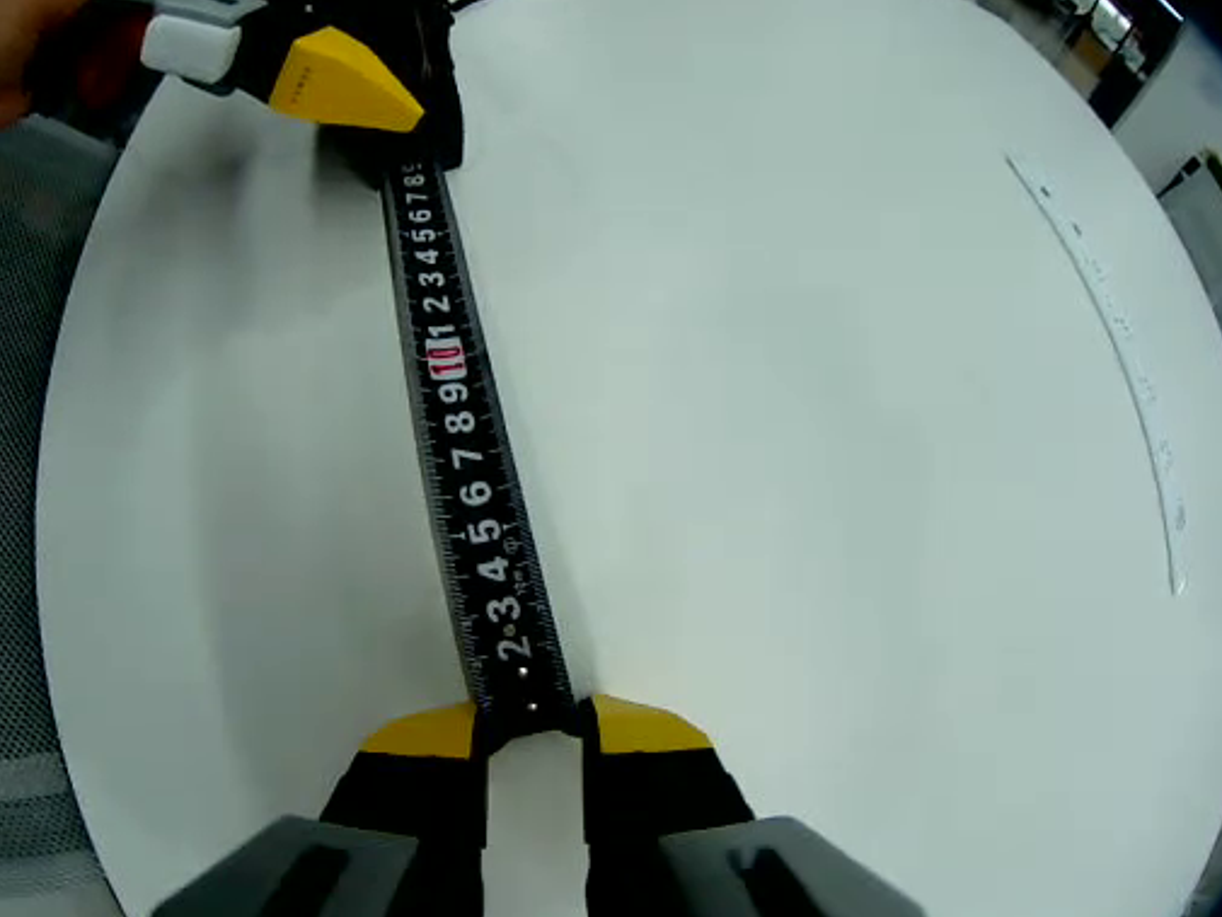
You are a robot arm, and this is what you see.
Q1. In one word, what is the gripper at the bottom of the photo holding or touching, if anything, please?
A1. Tape

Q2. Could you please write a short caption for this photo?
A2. A gripper pulls a black measuring tape out across a white table.

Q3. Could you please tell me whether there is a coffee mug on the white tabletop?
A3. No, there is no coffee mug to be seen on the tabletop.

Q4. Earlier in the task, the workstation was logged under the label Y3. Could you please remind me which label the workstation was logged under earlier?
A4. The workstation was logged under the label Y3.

